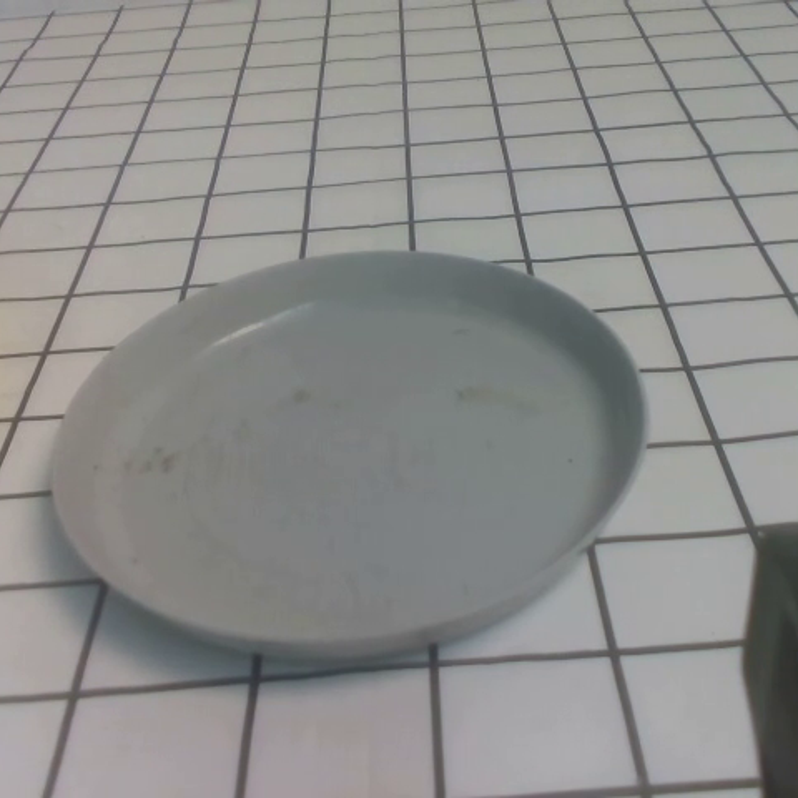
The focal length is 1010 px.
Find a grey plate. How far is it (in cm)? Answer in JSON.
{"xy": [351, 449], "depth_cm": 33.5}
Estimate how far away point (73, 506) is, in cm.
30.8
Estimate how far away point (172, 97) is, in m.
0.575
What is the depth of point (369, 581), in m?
0.291
